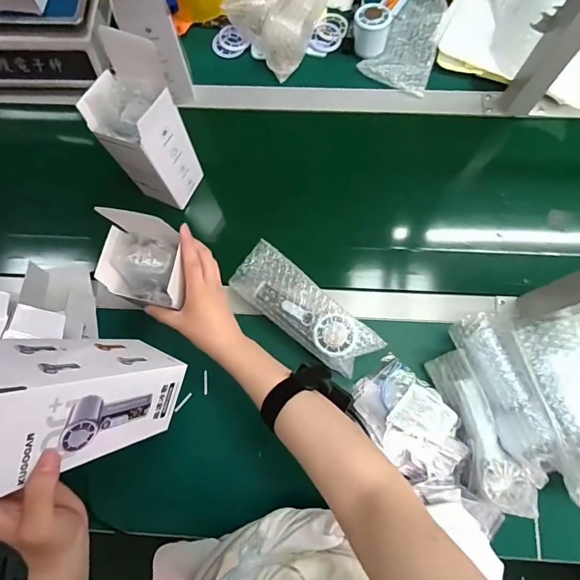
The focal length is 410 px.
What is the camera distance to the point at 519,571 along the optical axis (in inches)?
43.95

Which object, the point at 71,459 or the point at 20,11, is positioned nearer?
the point at 71,459

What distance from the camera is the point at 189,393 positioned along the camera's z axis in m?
0.57

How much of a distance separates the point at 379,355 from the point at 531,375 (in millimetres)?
187

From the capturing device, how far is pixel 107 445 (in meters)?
0.34

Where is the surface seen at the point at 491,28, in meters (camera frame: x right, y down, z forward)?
(0.333, -0.434, 0.679)

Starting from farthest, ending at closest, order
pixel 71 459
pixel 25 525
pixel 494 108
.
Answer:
pixel 494 108 > pixel 71 459 > pixel 25 525

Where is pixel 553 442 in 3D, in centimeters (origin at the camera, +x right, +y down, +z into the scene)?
(29.5, 17.1, 46.1)

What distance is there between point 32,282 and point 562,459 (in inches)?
26.14

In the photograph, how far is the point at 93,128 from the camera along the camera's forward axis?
0.50 metres

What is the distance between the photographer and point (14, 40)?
24.78 inches

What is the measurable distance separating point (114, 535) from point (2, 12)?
73.9cm

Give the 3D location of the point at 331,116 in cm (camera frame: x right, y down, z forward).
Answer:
(7.4, -31.2, 73.5)

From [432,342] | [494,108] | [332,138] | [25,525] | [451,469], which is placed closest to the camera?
[25,525]

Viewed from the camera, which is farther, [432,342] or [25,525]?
[432,342]

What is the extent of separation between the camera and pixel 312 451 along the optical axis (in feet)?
1.22

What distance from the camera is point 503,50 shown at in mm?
667

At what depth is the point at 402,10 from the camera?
0.70m

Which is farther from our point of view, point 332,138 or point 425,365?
point 332,138

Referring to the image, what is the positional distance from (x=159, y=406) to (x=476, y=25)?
758 mm

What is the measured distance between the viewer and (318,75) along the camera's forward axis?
695 mm

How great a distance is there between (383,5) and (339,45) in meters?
0.09

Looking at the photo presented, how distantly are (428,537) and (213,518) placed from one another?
1.152ft
